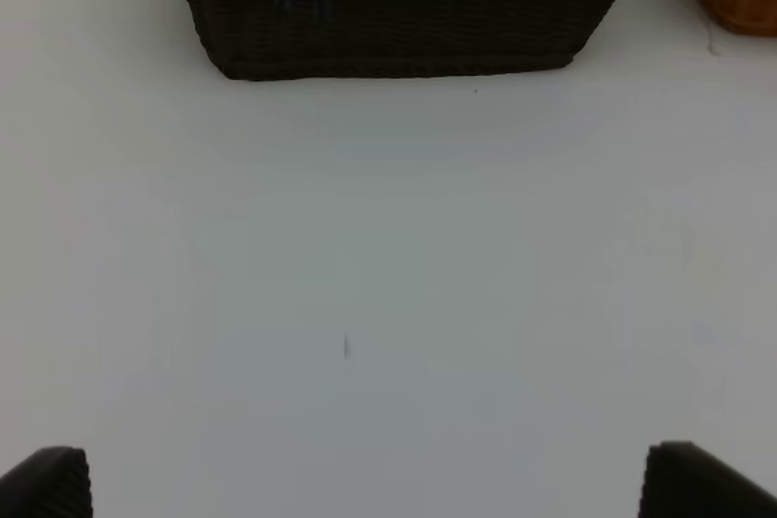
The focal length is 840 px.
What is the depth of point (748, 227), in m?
0.492
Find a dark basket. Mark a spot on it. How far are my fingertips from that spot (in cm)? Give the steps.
Where the fingertips would meet: at (367, 472), depth ≈ 12.4 cm
Dark basket: at (393, 21), depth ≈ 50.0 cm
Forward = object depth − fingertip depth = 50.0 − 12.4 = 37.6 cm
Right of the fingertips ≈ 2.6 cm
Down from the fingertips ≈ -17.7 cm
Total distance = √(forward² + right² + down²) = √(37.6² + 2.6² + (-17.7)²) = 41.6 cm
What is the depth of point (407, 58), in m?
0.531
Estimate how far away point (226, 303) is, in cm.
43.8
